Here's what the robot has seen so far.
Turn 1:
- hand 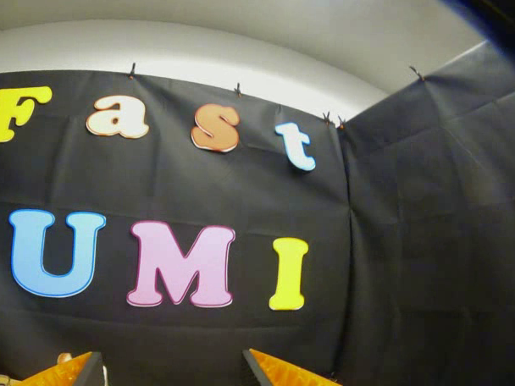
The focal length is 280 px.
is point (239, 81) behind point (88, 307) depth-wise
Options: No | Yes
Yes
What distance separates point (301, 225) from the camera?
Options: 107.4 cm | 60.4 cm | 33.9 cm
107.4 cm
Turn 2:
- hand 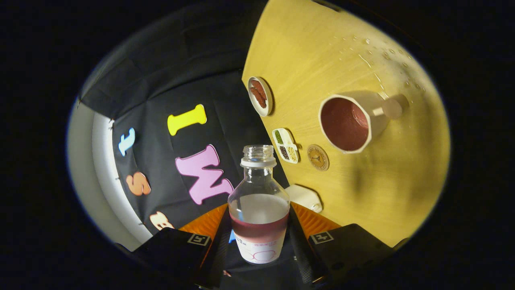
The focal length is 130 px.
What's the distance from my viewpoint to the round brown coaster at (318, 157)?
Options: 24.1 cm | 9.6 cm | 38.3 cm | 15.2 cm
38.3 cm
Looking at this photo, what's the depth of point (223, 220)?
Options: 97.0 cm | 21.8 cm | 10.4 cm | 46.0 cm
10.4 cm
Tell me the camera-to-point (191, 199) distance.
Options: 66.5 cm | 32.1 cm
66.5 cm
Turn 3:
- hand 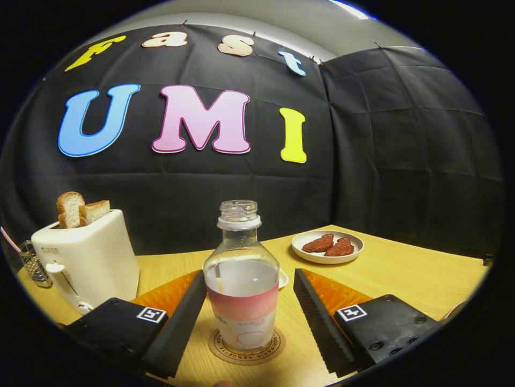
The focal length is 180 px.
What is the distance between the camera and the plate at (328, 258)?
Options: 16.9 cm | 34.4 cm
34.4 cm
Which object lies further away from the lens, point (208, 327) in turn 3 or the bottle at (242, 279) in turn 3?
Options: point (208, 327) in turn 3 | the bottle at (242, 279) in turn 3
point (208, 327) in turn 3
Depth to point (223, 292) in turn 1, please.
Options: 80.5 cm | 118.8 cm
80.5 cm
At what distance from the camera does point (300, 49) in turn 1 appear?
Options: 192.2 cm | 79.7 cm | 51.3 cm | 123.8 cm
192.2 cm
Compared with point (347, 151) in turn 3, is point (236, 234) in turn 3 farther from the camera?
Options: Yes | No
No
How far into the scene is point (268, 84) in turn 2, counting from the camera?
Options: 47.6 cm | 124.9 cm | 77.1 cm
47.6 cm
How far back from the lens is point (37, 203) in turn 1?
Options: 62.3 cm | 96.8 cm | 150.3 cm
62.3 cm
